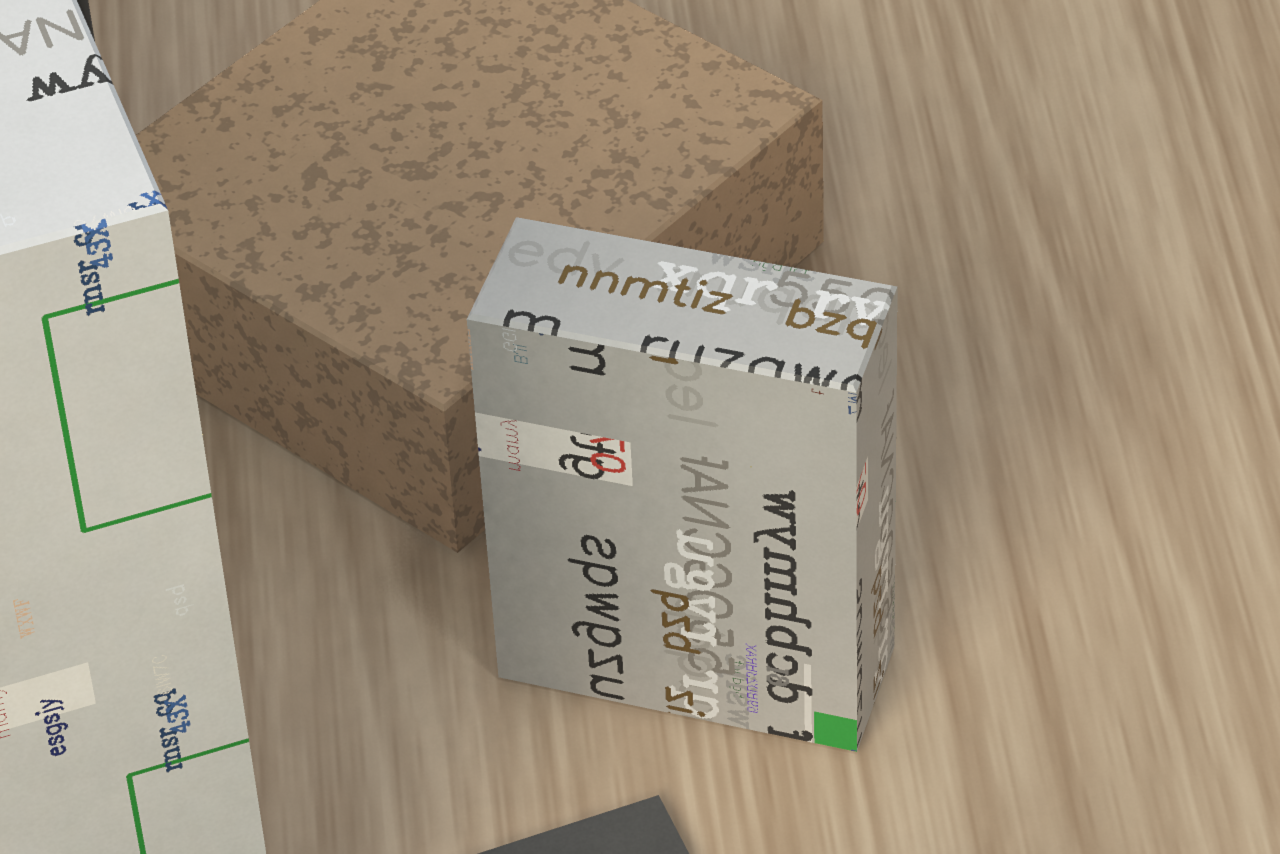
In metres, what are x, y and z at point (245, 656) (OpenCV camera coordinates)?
(-0.073, 0.043, 0.802)

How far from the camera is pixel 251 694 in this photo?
2.609 feet

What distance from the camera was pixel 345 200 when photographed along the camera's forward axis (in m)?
0.832

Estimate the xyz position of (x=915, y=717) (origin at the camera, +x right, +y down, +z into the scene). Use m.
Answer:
(0.050, 0.053, 0.785)

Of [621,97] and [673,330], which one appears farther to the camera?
[621,97]

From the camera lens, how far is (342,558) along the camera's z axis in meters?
0.819

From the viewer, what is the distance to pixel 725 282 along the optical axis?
2.407ft

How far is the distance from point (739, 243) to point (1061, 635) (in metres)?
0.108

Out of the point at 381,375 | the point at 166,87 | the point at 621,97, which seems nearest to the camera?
the point at 381,375

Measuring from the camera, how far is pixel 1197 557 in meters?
0.811

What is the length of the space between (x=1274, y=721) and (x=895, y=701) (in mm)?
69

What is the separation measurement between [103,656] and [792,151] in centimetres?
26.0

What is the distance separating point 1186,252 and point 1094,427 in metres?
0.054

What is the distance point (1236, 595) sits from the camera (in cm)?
80.4

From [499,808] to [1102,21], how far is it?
24.9 centimetres

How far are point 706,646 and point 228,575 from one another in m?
0.101

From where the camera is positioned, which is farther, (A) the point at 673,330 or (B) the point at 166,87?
(B) the point at 166,87

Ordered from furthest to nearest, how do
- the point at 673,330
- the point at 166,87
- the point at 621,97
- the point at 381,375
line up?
the point at 166,87 > the point at 621,97 > the point at 381,375 > the point at 673,330

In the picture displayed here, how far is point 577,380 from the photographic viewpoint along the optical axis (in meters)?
0.733

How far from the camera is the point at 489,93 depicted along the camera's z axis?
85.3 centimetres

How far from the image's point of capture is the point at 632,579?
30.10 inches

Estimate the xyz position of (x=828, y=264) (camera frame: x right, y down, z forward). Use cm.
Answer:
(3.8, -3.3, 87.2)
